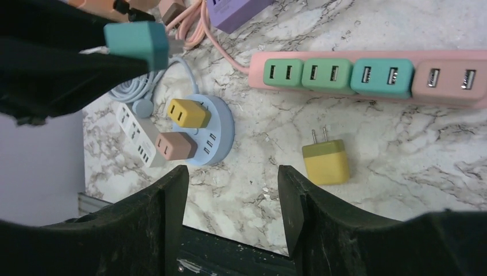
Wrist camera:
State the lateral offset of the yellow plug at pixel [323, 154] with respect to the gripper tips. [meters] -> Right: 0.089 m
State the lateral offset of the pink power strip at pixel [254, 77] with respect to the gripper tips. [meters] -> Right: 0.020 m
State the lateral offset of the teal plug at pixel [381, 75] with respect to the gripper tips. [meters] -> Right: 0.109 m
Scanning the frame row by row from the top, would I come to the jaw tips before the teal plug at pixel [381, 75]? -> No
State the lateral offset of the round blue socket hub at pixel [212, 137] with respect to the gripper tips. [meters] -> Left: 0.039 m
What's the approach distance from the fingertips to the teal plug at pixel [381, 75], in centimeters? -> 7.2 cm
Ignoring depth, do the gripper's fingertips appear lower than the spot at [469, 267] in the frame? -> No
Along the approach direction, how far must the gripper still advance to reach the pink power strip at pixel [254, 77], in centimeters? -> 17.5 cm
